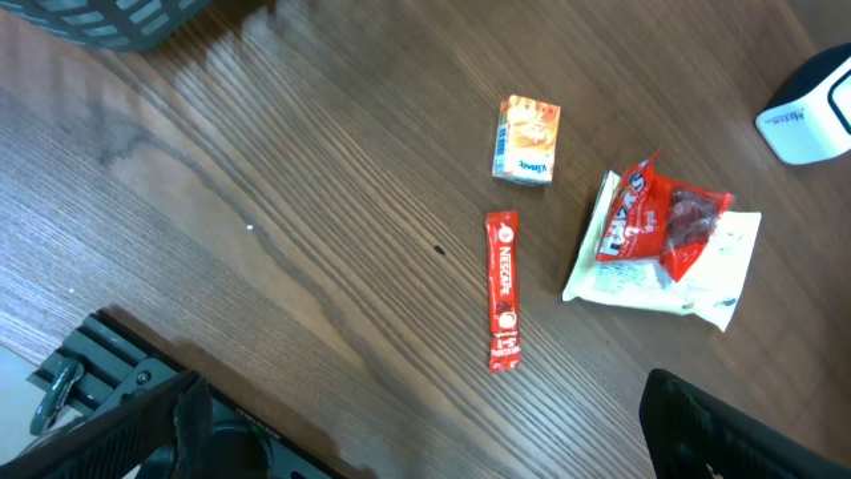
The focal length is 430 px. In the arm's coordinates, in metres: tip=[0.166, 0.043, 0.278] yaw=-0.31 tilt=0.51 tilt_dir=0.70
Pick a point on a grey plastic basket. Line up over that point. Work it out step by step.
Grey plastic basket: pixel (125, 25)
Where the gripper would land: (329, 268)
Error right in the picture: about -0.132 m
Error up in the picture: about 0.163 m
Picture right, in the arm's axes = (cos(yaw), sin(yaw)) = (cos(-0.31), sin(-0.31)) = (0.952, -0.305)
Picture up, in the arm's axes = (-sin(yaw), cos(yaw)) = (0.305, 0.952)
Move = error right * picture right + error up * picture up = -0.132 * (0.952, -0.305) + 0.163 * (0.305, 0.952) = (-0.076, 0.195) m
New position = tip + move = (0.166, 0.043) + (-0.076, 0.195) = (0.090, 0.238) m
Length of the move = sqrt((-0.076)^2 + 0.195^2) = 0.209 m
Lined up to begin with (within 0.02 m)? 0.209 >= 0.02, so no
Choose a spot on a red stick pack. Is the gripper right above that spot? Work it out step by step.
Red stick pack: pixel (503, 221)
Where the gripper would land: (329, 268)
Error right in the picture: about 0.161 m
Error up in the picture: about 0.043 m
Picture right, in the arm's axes = (cos(yaw), sin(yaw)) = (cos(-0.31), sin(-0.31)) = (0.952, -0.305)
Picture up, in the arm's axes = (-sin(yaw), cos(yaw)) = (0.305, 0.952)
Move = error right * picture right + error up * picture up = 0.161 * (0.952, -0.305) + 0.043 * (0.305, 0.952) = (0.166, -0.008) m
New position = tip + move = (0.166, 0.043) + (0.166, -0.008) = (0.332, 0.035) m
Length of the move = sqrt(0.166^2 + (-0.008)^2) = 0.166 m
Lined up (within 0.02 m)? 0.166 >= 0.02, so no
